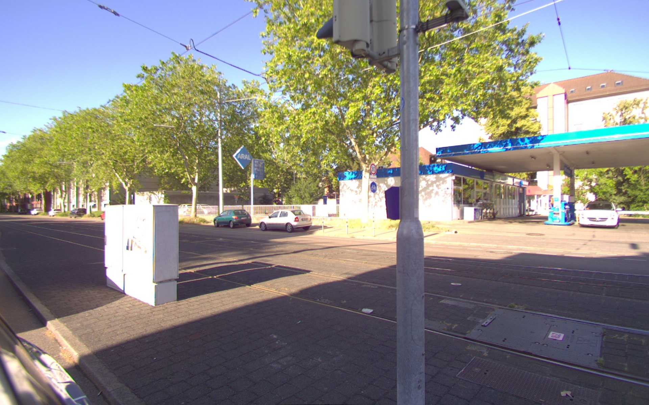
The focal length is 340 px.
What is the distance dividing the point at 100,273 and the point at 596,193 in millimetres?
50258

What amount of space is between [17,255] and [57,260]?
8.57 ft

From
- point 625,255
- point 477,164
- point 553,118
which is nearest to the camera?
point 625,255

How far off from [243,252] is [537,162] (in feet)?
84.1

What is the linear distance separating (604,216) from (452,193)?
802 cm

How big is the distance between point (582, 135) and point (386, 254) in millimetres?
15590

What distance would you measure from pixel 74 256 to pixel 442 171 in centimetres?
2067

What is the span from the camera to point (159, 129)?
2977 cm

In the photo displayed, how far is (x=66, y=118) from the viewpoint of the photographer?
52.6 m

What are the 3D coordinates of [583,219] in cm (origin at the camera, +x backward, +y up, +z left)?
(-1904, -98, -1493)

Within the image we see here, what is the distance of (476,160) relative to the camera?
24932mm

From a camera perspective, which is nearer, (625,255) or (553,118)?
(625,255)

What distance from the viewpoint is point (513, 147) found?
20.1m

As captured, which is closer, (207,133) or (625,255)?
(625,255)

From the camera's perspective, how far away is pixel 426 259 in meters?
8.62

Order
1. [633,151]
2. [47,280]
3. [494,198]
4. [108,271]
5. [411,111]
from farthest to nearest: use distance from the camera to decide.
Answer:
[494,198], [633,151], [108,271], [47,280], [411,111]

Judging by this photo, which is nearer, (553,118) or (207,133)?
(207,133)

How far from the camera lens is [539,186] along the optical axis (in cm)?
4902

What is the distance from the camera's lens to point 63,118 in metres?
50.2

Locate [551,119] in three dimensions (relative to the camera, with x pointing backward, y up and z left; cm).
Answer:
(-4941, 1160, -3392)

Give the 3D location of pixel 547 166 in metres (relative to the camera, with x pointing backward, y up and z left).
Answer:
(-28.72, 2.93, -19.39)

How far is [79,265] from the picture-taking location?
8.23 m

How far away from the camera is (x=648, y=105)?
4105 centimetres
